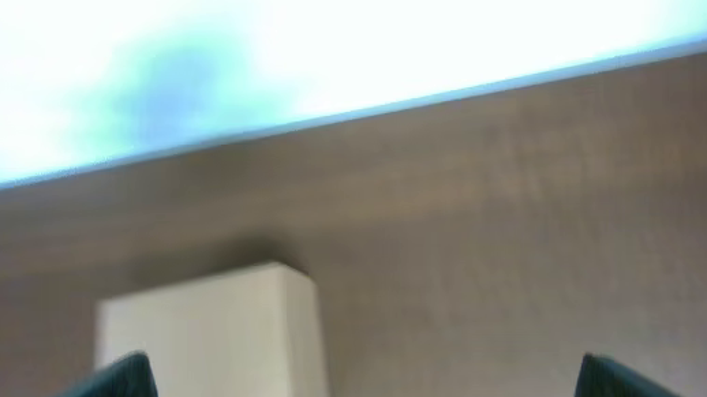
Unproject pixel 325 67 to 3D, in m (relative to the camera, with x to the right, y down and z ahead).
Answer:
(-0.031, -0.146, 0.501)

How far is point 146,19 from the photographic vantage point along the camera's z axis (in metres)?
0.430

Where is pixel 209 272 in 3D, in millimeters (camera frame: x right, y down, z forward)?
(-178, 92, 553)

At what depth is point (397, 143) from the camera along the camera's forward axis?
548mm

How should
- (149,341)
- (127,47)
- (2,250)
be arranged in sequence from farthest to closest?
(2,250), (127,47), (149,341)

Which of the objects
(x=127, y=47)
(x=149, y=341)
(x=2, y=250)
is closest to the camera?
(x=149, y=341)

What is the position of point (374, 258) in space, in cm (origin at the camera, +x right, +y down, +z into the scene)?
(2.5, 6.9, 50.2)

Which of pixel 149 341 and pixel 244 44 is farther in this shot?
pixel 244 44

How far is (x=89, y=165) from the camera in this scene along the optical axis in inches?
26.52

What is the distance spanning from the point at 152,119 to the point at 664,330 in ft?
2.035

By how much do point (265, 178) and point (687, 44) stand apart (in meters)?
0.516

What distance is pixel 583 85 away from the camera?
0.511 meters

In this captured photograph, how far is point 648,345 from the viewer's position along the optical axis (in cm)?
39.8

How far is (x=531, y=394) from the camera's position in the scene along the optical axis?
410mm

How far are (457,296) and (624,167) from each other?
227 mm

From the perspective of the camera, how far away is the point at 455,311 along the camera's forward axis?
1.499 ft

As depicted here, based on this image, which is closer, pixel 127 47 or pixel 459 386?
pixel 459 386

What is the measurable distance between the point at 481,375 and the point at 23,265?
0.635 meters

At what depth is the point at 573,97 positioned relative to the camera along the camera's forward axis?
508 millimetres

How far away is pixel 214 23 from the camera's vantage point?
43.8cm

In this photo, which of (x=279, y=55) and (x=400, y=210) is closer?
(x=279, y=55)

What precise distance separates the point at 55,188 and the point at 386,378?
1.863 ft

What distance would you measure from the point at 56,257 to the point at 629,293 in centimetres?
71.6
